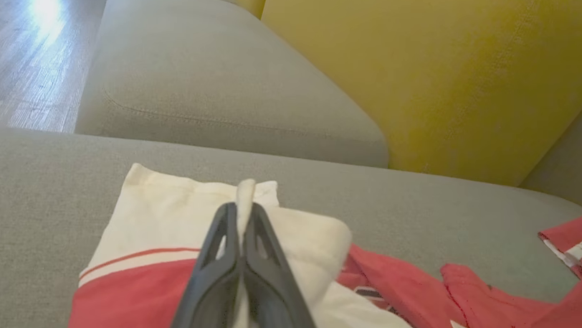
the point at (364, 81) camera range (mm) = 870
far object the point at (580, 304) vs the point at (446, 6) = point at (446, 6)
farther target (the point at (542, 210), the point at (69, 222)) = point at (542, 210)
camera range to the point at (529, 80) (mm) = 656
the point at (79, 136) depth value (mm) = 322
